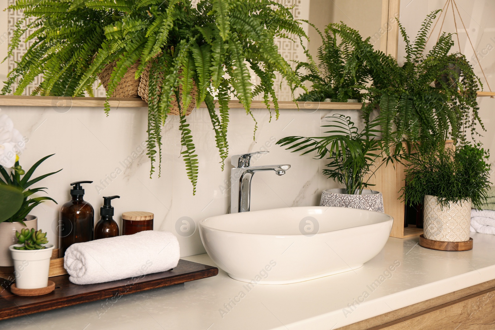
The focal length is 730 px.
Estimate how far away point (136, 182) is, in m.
1.982
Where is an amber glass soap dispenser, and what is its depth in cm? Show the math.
Position in the image: (75, 220)
Opposite edges: (62, 257), (84, 181)
Size in pixels = sqrt((84 - 62)^2 + (257 - 181)^2) = 79 px
Real size ≈ 19.8 cm
Distance from the camera = focal length * real size / size in pixels = 730 * 19.8 / 79 = 183.0 cm
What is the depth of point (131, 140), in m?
1.965
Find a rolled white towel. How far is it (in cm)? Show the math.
Position in the image: (122, 257)
Opposite edges: (64, 266), (178, 247)
Size in pixels = sqrt((178 - 64)^2 + (266 - 247)^2) = 116 px
Real size ≈ 27.1 cm
Distance from the camera = focal length * real size / size in pixels = 730 * 27.1 / 116 = 170.5 cm
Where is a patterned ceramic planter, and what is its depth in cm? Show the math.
Position in the image: (353, 200)
Opposite edges: (321, 197), (382, 202)
Size in pixels = sqrt((382 - 321)^2 + (202 - 197)^2) = 61 px
Real size ≈ 19.0 cm
Distance from the camera = focal length * real size / size in pixels = 730 * 19.0 / 61 = 227.4 cm
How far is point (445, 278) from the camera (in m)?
1.933
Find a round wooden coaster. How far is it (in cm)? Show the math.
Position in the image: (445, 244)
Opposite edges: (419, 242), (472, 246)
Size in pixels = sqrt((472 - 419)^2 + (246 - 242)^2) = 53 px
Real size ≈ 16.2 cm
Distance from the camera = focal length * real size / size in pixels = 730 * 16.2 / 53 = 223.1 cm
